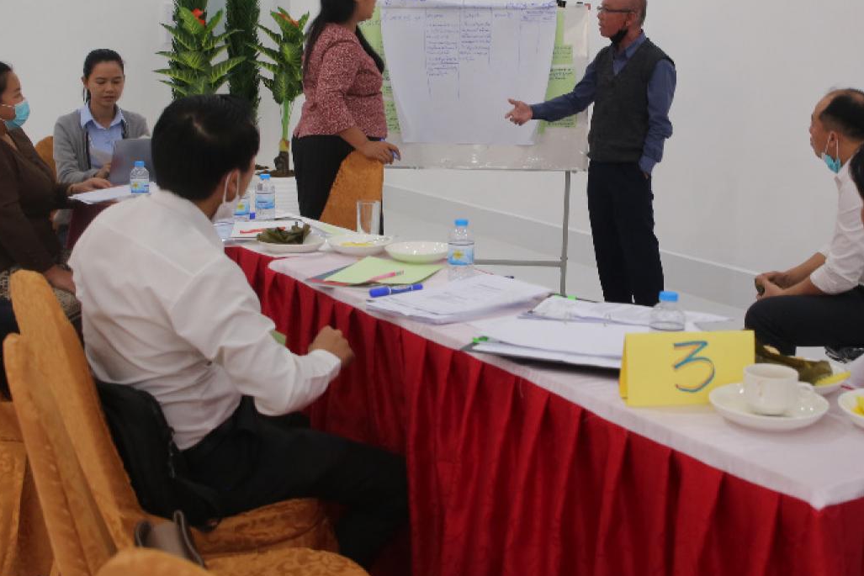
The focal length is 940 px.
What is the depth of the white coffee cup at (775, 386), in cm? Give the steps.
Endpoints: (742, 392), (801, 392)
Physical span ≈ 9.6 cm
Span in the image = 801 - 742 = 59 px
Depth = focal length * physical span / span in the image = 940 * 9.6 / 59 = 152.9 cm
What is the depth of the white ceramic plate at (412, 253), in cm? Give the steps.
Endpoints: (384, 250), (448, 250)
Physical span ≈ 17.7 cm
Span in the image = 448 - 384 = 64 px
Depth = focal length * physical span / span in the image = 940 * 17.7 / 64 = 260.0 cm
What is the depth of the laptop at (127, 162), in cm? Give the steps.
Endpoints: (127, 138), (127, 183)
Physical span ≈ 18.5 cm
Span in the image = 183 - 138 = 45 px
Depth = focal length * physical span / span in the image = 940 * 18.5 / 45 = 386.4 cm
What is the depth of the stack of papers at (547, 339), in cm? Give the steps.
Endpoints: (471, 349), (645, 329)
Physical span ≈ 35.1 cm
Span in the image = sqrt((645 - 471)^2 + (349 - 329)^2) = 175 px
Depth = focal length * physical span / span in the image = 940 * 35.1 / 175 = 188.5 cm
